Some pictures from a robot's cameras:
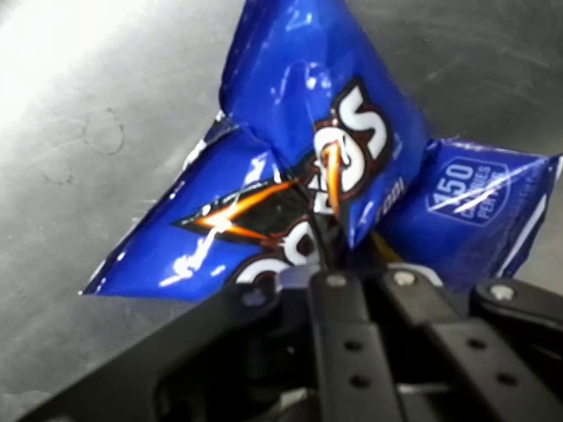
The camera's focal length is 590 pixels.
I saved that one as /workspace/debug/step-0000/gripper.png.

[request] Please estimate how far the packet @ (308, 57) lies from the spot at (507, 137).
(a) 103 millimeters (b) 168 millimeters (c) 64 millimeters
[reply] a
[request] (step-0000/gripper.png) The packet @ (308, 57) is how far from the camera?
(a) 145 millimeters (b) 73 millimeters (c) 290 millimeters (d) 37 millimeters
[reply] a
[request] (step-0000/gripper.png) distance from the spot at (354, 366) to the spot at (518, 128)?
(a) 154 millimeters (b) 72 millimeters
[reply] a
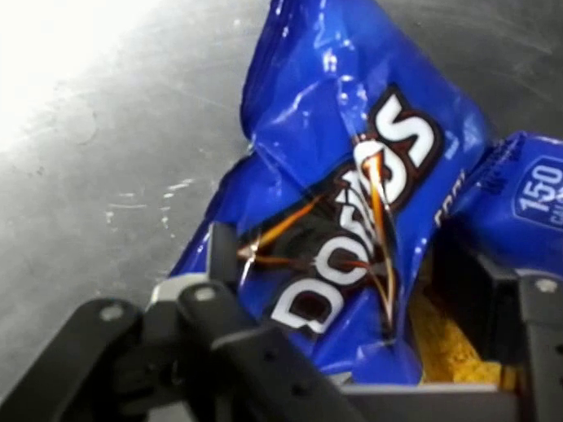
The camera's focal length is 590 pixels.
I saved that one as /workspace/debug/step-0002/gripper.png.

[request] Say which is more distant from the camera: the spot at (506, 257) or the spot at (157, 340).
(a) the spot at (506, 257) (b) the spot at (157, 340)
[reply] a
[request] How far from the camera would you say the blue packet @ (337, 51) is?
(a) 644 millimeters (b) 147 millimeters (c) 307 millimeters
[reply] b
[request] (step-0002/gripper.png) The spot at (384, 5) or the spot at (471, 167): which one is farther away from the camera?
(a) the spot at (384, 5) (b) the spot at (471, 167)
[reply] a
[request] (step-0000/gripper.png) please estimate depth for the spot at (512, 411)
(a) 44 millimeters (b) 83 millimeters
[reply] b
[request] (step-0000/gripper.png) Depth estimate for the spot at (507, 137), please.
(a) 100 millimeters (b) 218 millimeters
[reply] b
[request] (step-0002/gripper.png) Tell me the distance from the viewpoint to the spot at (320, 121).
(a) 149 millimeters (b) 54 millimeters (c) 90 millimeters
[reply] a
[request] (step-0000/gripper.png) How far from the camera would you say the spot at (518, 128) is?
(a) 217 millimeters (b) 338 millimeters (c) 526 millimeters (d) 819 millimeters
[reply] a
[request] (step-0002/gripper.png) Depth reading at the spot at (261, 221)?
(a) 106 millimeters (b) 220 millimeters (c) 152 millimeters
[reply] c
